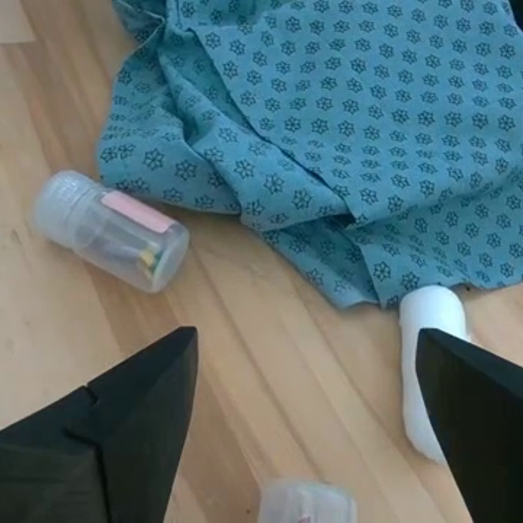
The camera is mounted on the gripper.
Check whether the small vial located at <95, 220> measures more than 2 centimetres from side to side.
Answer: yes
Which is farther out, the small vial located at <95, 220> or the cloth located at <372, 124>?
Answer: the cloth
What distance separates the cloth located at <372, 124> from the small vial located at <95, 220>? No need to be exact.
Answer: 16 centimetres
